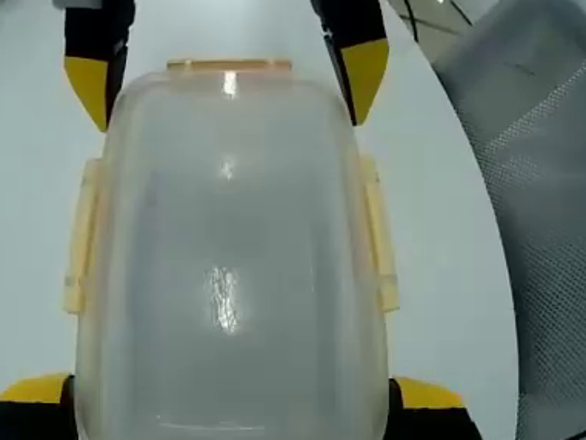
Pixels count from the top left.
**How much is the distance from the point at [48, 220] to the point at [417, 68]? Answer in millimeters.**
344 millimetres

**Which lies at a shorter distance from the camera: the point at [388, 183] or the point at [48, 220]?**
The point at [48, 220]

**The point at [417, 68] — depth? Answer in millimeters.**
286 millimetres

